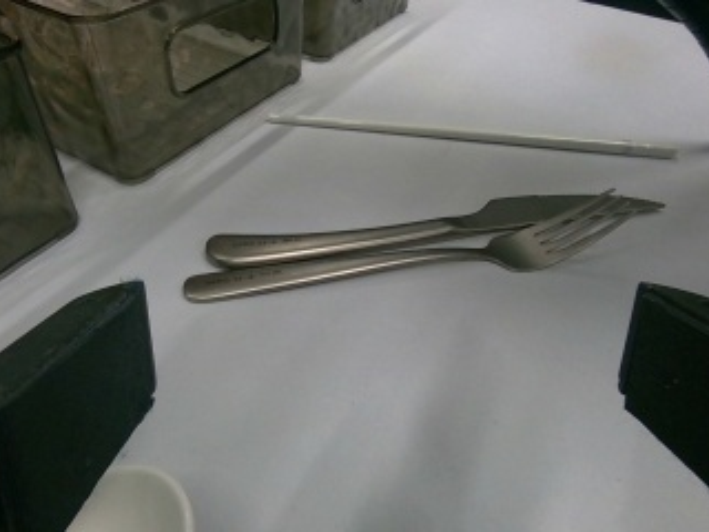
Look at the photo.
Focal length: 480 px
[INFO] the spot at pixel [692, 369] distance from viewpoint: 6.7 cm
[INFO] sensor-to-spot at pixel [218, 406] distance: 15.7 cm
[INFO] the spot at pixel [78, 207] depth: 21.6 cm
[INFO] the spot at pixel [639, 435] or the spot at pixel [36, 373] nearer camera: The spot at pixel [36, 373]
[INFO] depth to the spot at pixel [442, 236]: 22.3 cm
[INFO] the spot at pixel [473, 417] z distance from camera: 16.4 cm
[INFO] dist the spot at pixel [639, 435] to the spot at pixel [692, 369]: 11.9 cm
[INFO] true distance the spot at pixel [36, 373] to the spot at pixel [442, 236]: 18.4 cm
